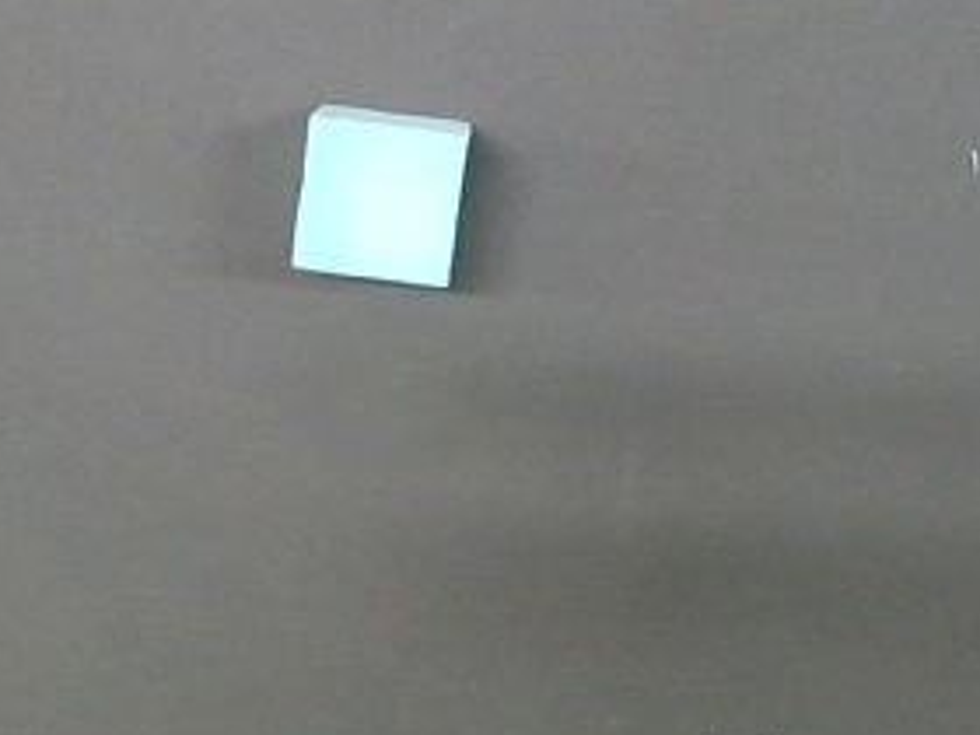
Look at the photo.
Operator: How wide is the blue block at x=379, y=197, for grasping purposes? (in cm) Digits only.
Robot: 5.9
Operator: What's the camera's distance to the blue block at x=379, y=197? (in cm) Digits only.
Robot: 50.8
